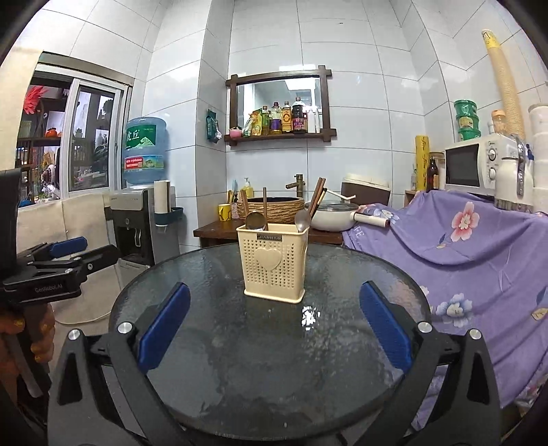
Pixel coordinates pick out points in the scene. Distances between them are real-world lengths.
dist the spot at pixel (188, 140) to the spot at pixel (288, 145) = 68 centimetres.
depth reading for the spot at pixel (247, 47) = 130 centimetres.
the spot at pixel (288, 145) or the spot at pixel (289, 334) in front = The spot at pixel (289, 334).
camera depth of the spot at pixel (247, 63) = 133 centimetres.
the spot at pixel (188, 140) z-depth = 112 centimetres.
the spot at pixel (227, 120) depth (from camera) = 147 centimetres.
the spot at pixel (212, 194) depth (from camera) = 135 centimetres.
